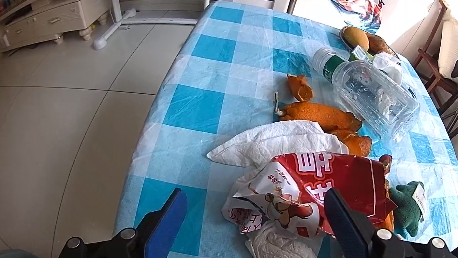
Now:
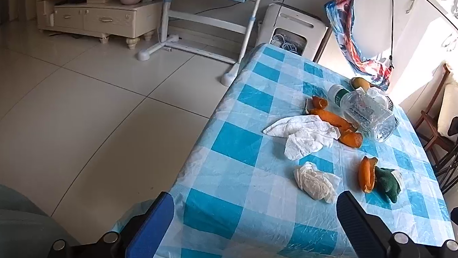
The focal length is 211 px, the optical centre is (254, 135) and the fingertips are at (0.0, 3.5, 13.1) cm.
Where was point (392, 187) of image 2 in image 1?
[413, 219]
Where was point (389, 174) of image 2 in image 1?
[410, 199]
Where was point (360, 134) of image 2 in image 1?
[368, 138]
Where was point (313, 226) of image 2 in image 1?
out of view
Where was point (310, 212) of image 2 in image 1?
out of view
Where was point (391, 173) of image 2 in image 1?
[413, 198]
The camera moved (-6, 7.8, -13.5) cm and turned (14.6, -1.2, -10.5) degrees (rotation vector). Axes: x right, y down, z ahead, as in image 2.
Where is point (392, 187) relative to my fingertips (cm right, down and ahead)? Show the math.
Same point in image 1: (413, 219)
Lens distortion: too large to triangulate
Depth by eye ≈ 26.2 cm
Right of the camera ≈ 21.0 cm
Down from the camera ≈ 7.8 cm
Offset = (right, down, depth) − fingertips = (21.0, 7.8, 26.2) − (0.0, 3.5, 13.1) = (21.0, 4.3, 13.1) cm
If I closed now, would that point be between the fingertips? no
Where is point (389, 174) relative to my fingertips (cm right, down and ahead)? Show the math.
Same point in image 1: (410, 199)
Lens distortion: too large to triangulate
Depth by eye ≈ 27.4 cm
Right of the camera ≈ 21.1 cm
Down from the camera ≈ 6.0 cm
Offset = (right, down, depth) − fingertips = (21.1, 6.0, 27.4) − (0.0, 3.5, 13.1) = (21.1, 2.5, 14.3) cm
If I closed now, would that point be between the fingertips? no
